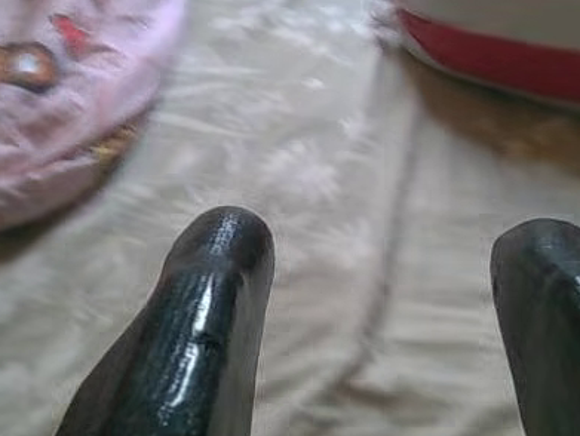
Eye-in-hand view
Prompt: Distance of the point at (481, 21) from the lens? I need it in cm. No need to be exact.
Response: 64 cm or so.

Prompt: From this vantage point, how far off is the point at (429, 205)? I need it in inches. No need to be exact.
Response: Looks like 22 in.

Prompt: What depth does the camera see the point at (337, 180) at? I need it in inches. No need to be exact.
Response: Close to 23 in.

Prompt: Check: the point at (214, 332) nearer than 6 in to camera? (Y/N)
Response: Y

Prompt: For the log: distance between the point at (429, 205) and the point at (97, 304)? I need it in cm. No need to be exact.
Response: Somewhere around 31 cm.

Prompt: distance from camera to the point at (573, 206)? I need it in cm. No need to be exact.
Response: The depth is 58 cm.

